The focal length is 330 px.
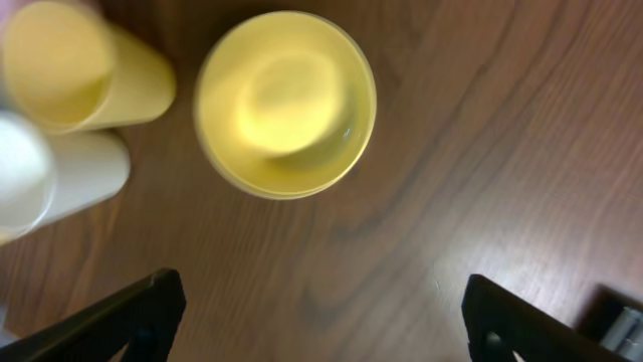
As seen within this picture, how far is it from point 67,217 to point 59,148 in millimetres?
126

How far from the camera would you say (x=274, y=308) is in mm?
284

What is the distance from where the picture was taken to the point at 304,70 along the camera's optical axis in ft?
0.827

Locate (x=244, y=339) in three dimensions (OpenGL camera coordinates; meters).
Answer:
(-0.067, -0.144, -0.292)

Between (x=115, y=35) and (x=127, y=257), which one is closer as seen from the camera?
(x=115, y=35)

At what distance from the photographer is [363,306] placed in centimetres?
27.3

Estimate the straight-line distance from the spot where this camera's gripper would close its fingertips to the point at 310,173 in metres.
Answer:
0.154

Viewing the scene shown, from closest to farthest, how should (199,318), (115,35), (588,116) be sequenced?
1. (115,35)
2. (588,116)
3. (199,318)

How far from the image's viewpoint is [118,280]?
0.989ft

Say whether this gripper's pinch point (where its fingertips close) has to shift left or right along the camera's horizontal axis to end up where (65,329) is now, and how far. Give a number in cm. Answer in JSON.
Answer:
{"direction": "left", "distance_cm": 4.6}

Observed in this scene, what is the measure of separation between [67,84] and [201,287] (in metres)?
0.187

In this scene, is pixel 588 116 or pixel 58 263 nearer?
pixel 588 116

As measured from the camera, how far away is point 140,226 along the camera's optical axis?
0.291 metres

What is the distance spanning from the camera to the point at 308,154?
0.851 feet

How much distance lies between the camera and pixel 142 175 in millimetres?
285

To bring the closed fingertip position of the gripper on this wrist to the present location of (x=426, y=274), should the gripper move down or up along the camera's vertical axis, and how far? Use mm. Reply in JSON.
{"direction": "down", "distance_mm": 41}

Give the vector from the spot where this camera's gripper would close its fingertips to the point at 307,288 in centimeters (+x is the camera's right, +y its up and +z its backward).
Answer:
(-0.9, -5.7, -18.3)

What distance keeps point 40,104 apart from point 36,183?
51mm

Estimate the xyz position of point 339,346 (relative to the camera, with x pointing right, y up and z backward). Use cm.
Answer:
(1.8, -14.4, -28.1)

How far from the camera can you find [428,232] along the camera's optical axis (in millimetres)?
258

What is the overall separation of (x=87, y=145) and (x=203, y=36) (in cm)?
12.0

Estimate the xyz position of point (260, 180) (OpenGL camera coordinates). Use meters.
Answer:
(-0.041, -0.001, -0.234)

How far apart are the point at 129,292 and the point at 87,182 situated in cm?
19.9

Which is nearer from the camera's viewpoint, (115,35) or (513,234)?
(115,35)

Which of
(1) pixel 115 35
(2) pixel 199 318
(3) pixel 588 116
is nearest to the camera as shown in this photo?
(1) pixel 115 35

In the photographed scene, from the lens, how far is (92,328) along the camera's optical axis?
0.061 metres

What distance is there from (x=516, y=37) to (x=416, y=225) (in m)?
0.155
